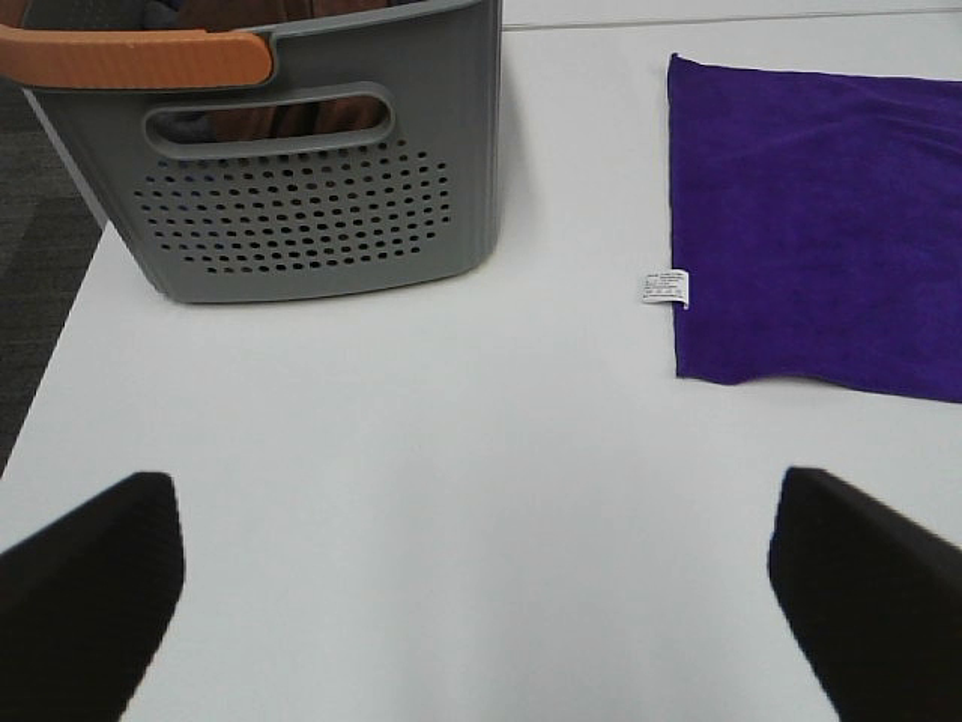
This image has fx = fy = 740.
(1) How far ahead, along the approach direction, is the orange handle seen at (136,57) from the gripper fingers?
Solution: Roughly 0.254m ahead of the tips.
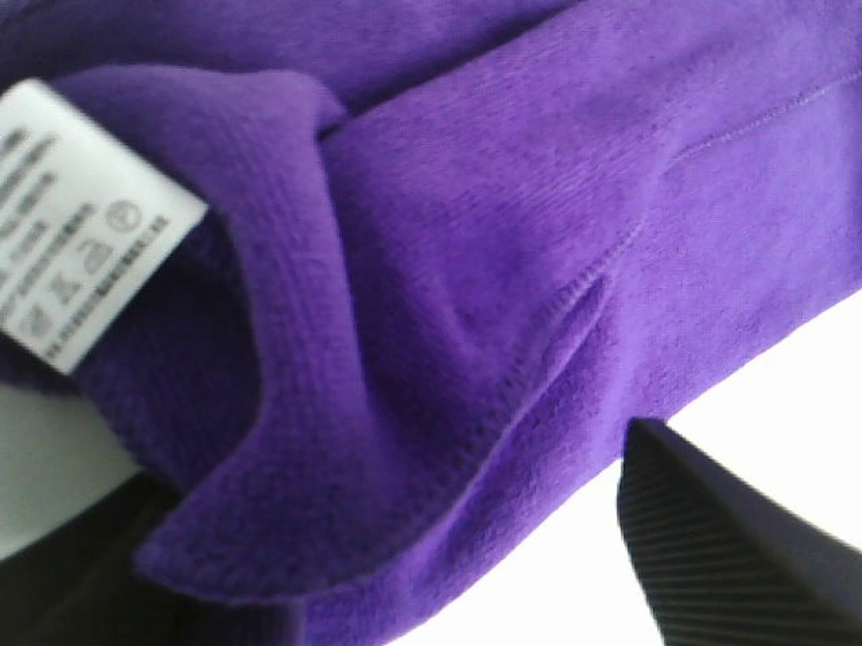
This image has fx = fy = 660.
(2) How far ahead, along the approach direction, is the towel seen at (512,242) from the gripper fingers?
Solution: Roughly 0.018m ahead of the tips.
